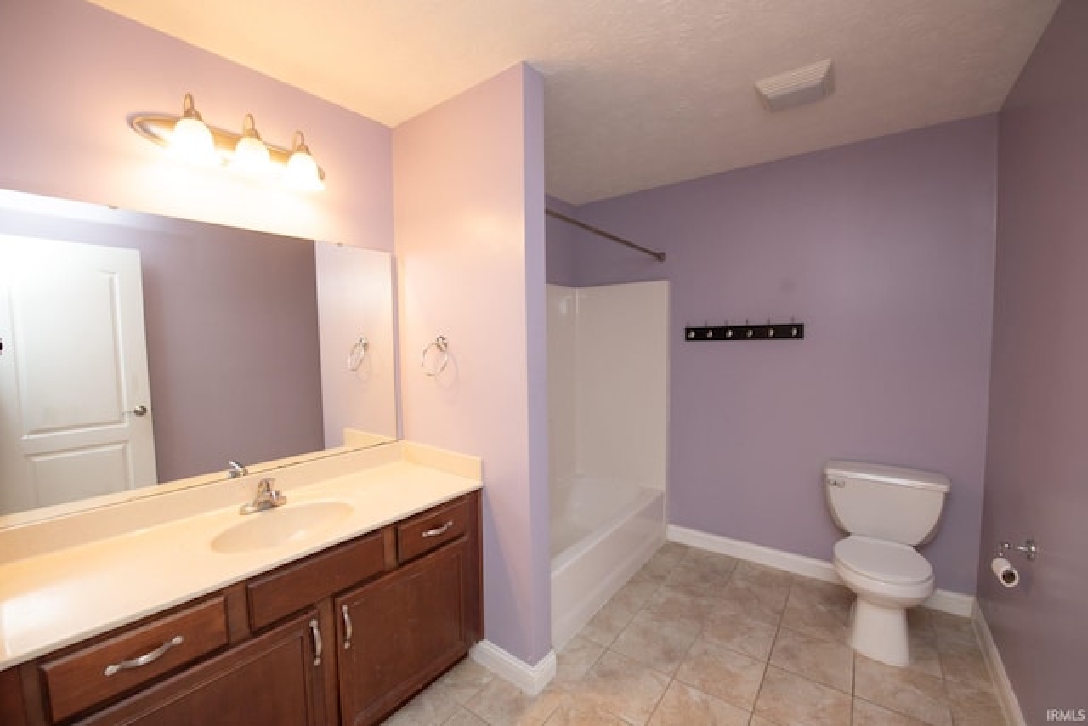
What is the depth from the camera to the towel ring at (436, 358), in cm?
184.8
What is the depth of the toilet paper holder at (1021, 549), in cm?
139.6
